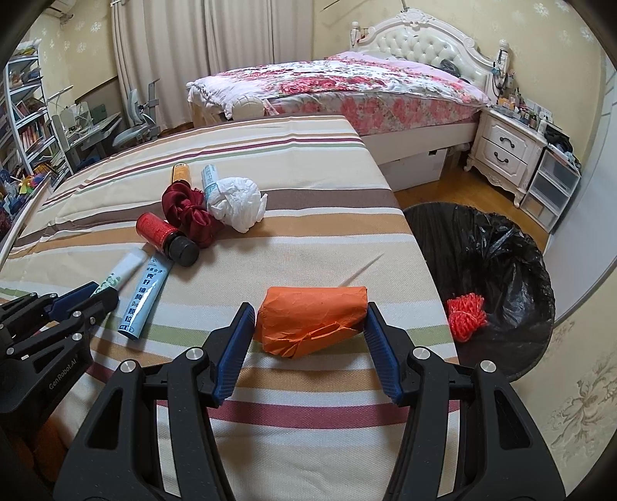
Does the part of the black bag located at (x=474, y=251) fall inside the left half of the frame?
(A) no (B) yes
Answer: (A)
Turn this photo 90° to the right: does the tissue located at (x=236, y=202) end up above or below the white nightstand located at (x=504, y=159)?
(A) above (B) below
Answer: (A)
